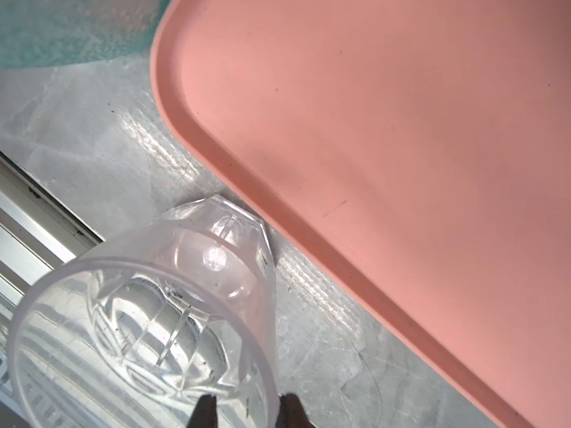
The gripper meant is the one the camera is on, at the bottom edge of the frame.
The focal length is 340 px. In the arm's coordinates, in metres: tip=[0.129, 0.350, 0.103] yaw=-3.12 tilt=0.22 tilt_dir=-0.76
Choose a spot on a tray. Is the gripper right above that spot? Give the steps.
Tray: pixel (465, 131)
Where the gripper would land: (284, 268)
Error right in the picture ≈ 0.073 m
Error up in the picture ≈ 0.066 m
Picture right, in the arm's axes = (cos(yaw), sin(yaw)) = (cos(-3.12), sin(-3.12)) = (-1.000, -0.022)
Picture up, in the arm's axes = (-sin(yaw), cos(yaw)) = (0.022, -1.000)
Move = error right * picture right + error up * picture up = 0.073 * (-1.000, -0.022) + 0.066 * (0.022, -1.000) = (-0.072, -0.068) m
Target = tip + move = (0.129, 0.350) + (-0.072, -0.068) = (0.057, 0.282) m
Length of the move = sqrt((-0.072)^2 + (-0.068)^2) = 0.099 m
Lined up (within 0.02 m)? 0.099 >= 0.02, so no
